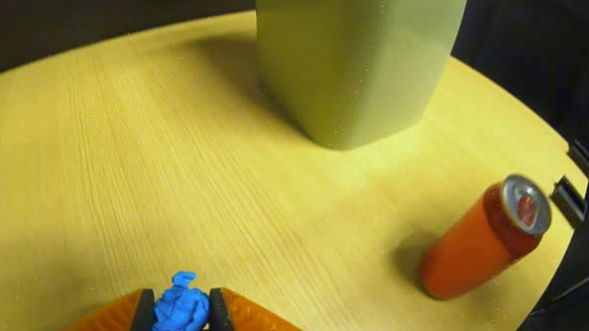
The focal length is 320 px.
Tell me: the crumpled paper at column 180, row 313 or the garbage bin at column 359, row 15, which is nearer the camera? the crumpled paper
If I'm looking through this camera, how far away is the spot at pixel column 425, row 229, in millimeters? approximately 282 mm
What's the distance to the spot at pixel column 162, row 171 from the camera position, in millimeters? approximately 275 mm
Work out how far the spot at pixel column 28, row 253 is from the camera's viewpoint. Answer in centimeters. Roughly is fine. approximately 18 cm
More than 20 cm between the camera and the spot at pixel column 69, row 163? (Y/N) Y
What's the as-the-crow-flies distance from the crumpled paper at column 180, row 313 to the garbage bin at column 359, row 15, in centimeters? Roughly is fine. approximately 25 cm
